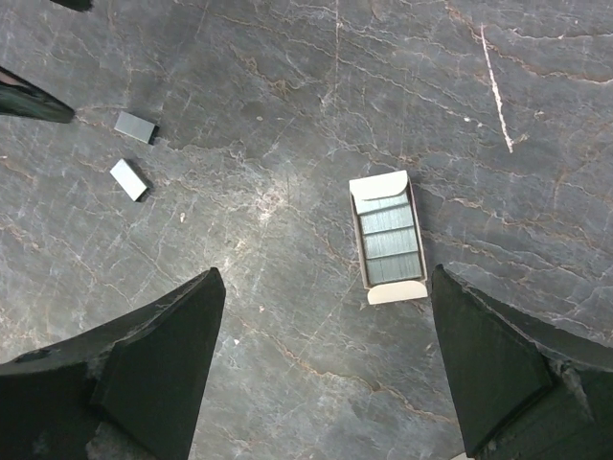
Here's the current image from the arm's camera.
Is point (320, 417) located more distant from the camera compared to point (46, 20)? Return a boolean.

False

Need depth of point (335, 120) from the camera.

About 9 in from the camera.

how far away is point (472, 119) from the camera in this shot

8 in.

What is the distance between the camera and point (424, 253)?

Somewhere near 8 in.

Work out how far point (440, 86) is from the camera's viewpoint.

Somewhere near 8 in.

